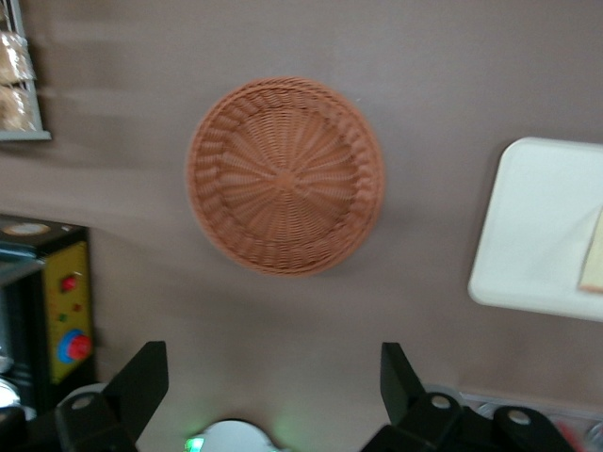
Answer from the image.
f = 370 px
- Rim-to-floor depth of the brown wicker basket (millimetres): 47 millimetres
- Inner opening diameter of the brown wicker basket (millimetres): 275 millimetres
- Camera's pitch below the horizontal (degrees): 74 deg
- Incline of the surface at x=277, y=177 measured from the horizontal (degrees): 2 deg
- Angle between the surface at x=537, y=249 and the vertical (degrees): 90 deg
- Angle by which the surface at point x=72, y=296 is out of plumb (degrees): 3 deg
